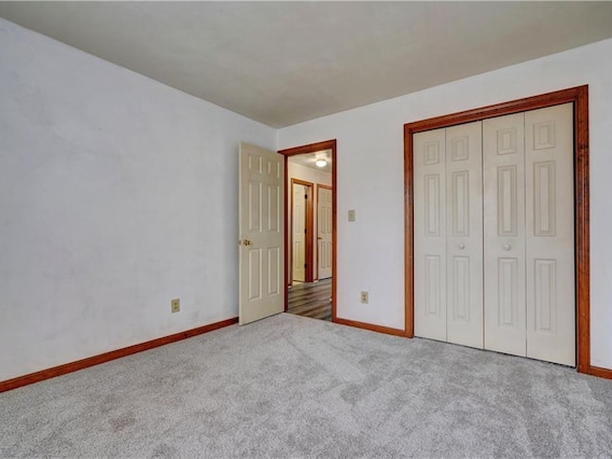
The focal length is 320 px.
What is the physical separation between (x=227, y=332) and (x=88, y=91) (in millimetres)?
2355

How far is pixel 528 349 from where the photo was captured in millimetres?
2467

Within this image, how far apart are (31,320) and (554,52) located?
4.08 metres

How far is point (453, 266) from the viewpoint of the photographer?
9.27ft

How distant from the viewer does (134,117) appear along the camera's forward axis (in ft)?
8.67

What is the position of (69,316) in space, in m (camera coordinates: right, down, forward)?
(-1.69, 0.62, 2.26)

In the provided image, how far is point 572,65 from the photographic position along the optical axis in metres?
2.28

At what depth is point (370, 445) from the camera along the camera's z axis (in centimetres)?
147

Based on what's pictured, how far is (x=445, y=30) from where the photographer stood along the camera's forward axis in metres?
2.06

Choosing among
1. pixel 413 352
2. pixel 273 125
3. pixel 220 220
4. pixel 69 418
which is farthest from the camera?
pixel 273 125

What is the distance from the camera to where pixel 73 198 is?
2.28m

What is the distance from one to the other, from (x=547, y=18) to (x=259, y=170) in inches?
105

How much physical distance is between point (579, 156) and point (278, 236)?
9.41 feet

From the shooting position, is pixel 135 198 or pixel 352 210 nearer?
pixel 135 198

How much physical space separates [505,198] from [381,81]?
4.66 feet

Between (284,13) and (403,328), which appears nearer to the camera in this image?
(284,13)

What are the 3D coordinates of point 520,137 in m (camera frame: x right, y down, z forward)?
(1.69, -0.72, 2.50)

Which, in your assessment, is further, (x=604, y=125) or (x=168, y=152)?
(x=168, y=152)

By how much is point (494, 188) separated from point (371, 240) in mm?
1181

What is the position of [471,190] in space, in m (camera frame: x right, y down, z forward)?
(1.42, -0.34, 2.72)

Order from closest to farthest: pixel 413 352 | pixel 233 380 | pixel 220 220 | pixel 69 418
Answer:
pixel 69 418
pixel 233 380
pixel 413 352
pixel 220 220

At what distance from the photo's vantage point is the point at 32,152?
2097mm

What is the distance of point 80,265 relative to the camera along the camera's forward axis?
2308mm
